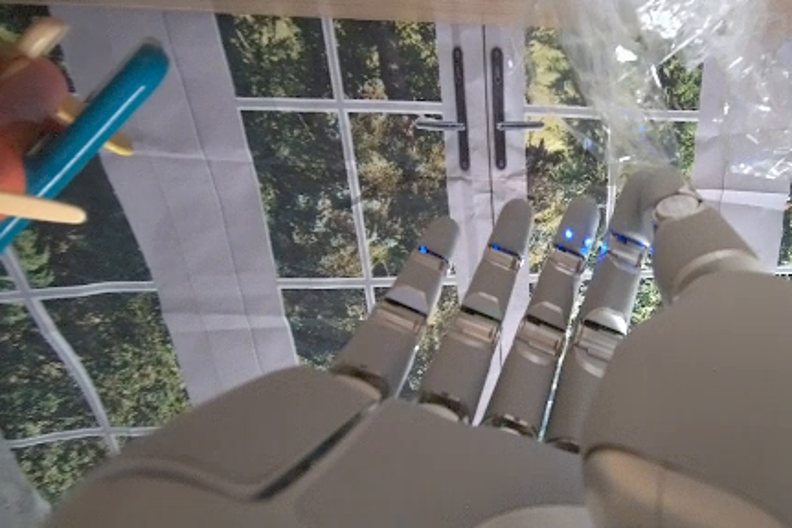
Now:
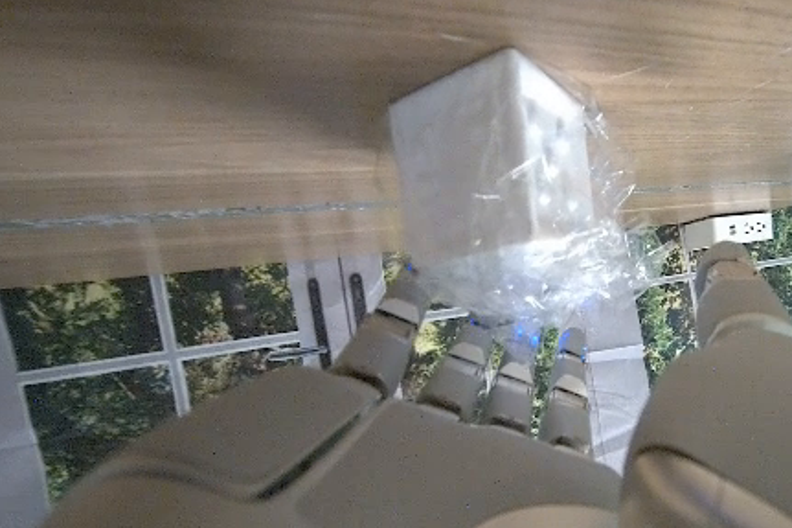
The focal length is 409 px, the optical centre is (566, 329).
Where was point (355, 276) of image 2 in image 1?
[496, 51]
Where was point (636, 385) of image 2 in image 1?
[769, 240]
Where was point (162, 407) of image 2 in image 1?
[334, 152]
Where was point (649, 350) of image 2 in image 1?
out of view
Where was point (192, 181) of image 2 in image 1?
out of view
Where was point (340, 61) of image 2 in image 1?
out of view
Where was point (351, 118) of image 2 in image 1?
out of view
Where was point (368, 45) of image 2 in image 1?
out of view
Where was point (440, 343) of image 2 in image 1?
[567, 143]
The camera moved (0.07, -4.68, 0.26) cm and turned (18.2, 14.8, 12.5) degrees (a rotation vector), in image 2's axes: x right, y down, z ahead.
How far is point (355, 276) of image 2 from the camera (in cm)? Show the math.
Match in image 1: (496, 51)
Lens distortion: small, but non-square pixels can throw off triangulation
Estimated depth ≈ 50.4 cm
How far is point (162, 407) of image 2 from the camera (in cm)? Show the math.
Match in image 1: (334, 152)
Lens distortion: small, but non-square pixels can throw off triangulation
Estimated depth ≈ 44.4 cm
